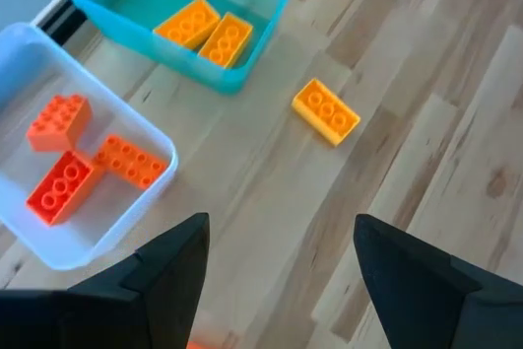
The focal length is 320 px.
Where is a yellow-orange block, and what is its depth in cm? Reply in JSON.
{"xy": [322, 108], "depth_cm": 32.8}
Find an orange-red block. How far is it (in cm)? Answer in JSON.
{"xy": [64, 189], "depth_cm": 28.2}
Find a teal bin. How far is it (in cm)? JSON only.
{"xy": [105, 10], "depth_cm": 27.8}
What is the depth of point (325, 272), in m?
0.31
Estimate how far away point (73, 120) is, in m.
0.28
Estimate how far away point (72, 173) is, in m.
0.28
